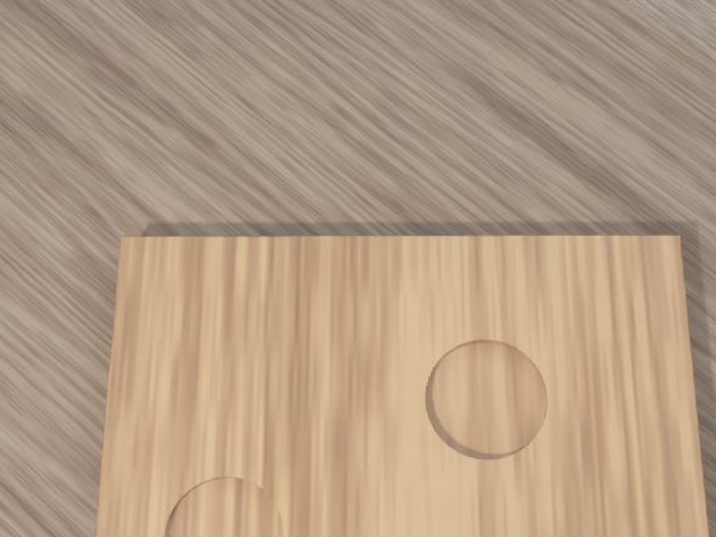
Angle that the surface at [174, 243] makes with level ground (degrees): 2
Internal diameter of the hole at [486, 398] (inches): 1.8
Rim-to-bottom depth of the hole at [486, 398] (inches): 0.2
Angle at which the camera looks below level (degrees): 70
